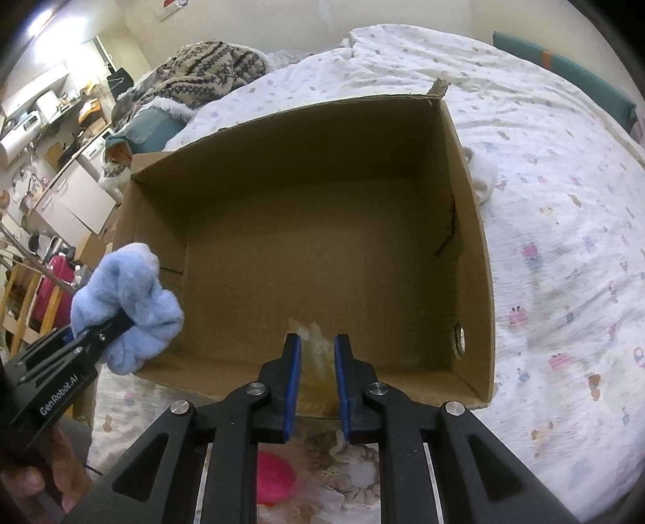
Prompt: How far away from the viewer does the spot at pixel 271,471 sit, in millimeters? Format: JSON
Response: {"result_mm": 141}

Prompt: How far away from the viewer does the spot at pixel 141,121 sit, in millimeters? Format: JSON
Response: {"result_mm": 371}

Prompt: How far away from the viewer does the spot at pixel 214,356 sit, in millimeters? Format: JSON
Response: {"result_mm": 226}

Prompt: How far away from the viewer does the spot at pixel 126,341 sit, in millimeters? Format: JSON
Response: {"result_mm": 139}

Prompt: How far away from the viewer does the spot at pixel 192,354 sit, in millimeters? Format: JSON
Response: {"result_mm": 233}

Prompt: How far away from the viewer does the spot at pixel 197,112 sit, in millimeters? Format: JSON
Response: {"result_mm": 494}

